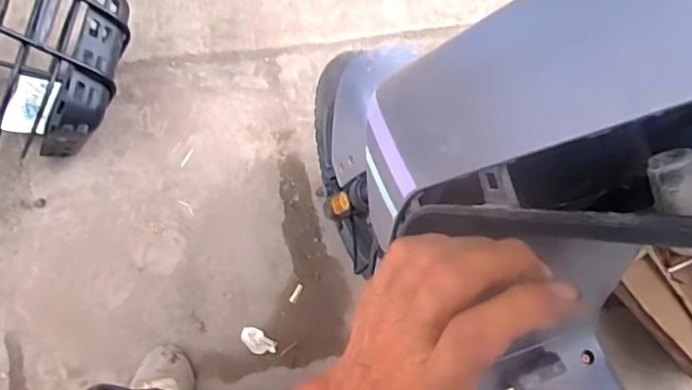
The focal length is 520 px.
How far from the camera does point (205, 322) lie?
2.874 ft

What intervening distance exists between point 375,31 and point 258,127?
33.6cm

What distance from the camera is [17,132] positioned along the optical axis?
961 millimetres

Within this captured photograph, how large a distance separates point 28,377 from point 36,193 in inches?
13.38

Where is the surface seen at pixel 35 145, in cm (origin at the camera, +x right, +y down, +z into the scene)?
(-57.9, -9.2, 91.6)

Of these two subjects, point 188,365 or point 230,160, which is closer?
point 188,365

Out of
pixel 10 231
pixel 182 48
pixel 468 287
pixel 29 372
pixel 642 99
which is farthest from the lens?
pixel 182 48

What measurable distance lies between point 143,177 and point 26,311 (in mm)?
316

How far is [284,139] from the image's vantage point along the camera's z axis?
3.415 ft

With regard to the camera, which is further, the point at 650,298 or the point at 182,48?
the point at 182,48

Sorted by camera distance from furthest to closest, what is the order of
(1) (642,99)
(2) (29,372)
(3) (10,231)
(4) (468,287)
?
(3) (10,231), (2) (29,372), (4) (468,287), (1) (642,99)

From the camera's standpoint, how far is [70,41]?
0.826m

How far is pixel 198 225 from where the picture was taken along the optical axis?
93.9cm

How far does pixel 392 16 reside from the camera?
1.171 meters

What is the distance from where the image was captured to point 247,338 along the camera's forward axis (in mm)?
865

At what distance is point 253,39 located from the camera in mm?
1103

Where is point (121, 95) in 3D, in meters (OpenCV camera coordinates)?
(-0.461, -0.201, 1.030)

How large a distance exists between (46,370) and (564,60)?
90.3 cm

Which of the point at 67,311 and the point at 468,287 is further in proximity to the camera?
the point at 67,311

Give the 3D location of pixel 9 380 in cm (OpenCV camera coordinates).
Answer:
(-56.2, 30.8, 79.3)

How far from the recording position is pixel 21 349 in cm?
80.6

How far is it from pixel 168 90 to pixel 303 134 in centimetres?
29.2

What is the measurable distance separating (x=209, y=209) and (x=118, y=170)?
0.204 metres
